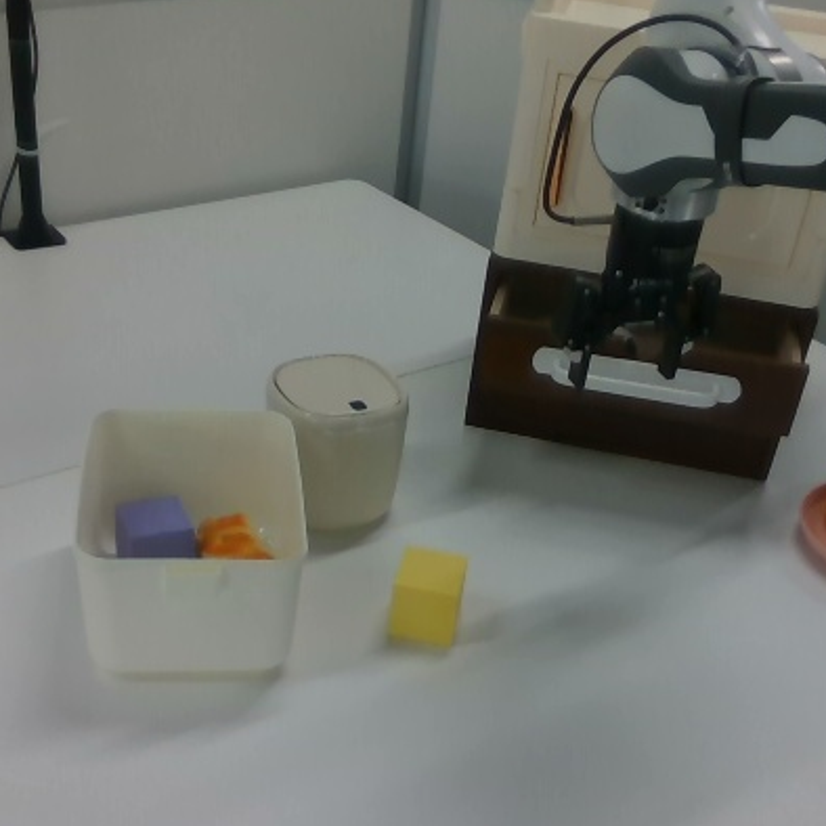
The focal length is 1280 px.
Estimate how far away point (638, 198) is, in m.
1.027
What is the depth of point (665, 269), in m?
1.057
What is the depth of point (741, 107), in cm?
80.1
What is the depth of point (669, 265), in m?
1.056
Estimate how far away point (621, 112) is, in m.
0.878
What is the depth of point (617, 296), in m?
1.090
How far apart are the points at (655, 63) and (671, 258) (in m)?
0.218
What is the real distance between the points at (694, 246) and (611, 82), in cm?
21.1
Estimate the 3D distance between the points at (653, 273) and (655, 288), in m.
0.040
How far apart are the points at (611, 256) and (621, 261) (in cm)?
1.5
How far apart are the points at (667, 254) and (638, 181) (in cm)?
16.4
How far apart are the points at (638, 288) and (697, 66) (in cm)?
25.0
